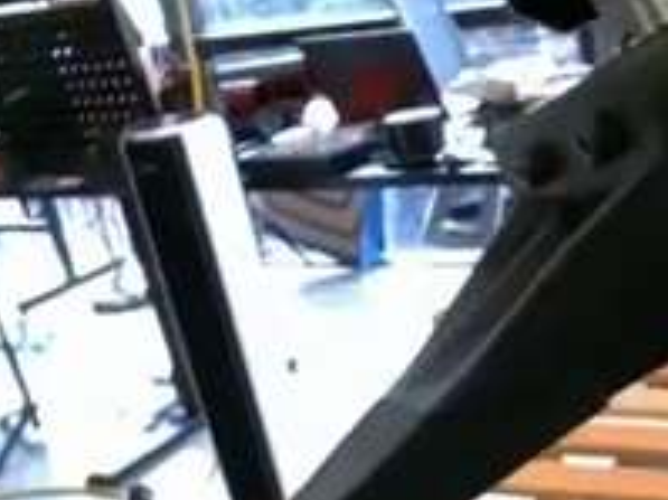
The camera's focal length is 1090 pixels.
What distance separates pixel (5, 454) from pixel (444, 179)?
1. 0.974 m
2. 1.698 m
2. 1.698 m
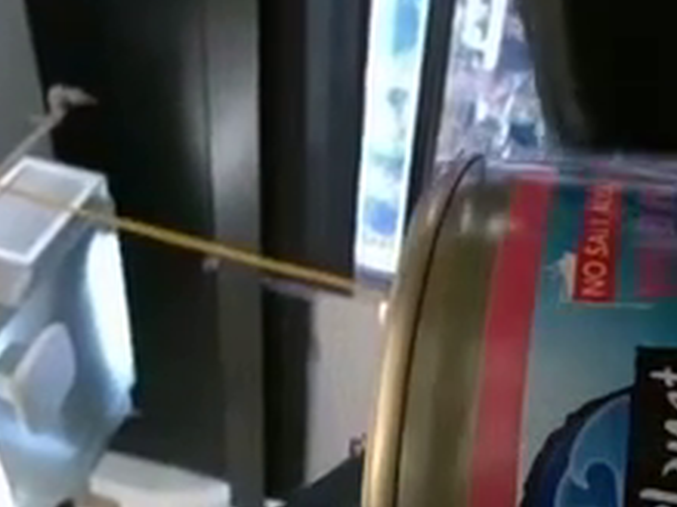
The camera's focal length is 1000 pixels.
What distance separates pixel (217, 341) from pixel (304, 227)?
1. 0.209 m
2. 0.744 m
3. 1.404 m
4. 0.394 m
2. 0.744 m
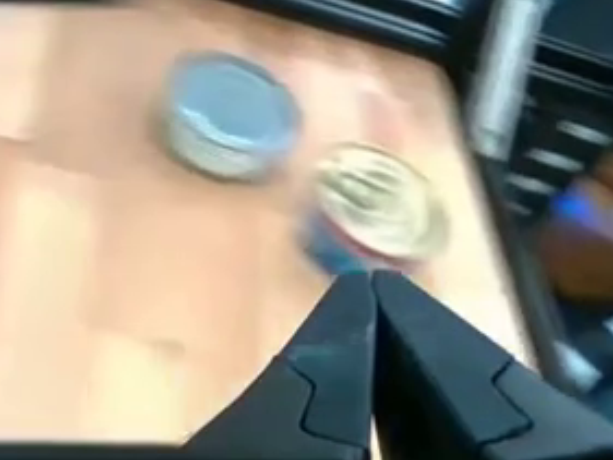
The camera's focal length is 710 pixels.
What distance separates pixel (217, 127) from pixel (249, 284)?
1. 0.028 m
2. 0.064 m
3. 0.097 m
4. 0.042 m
3. 0.097 m
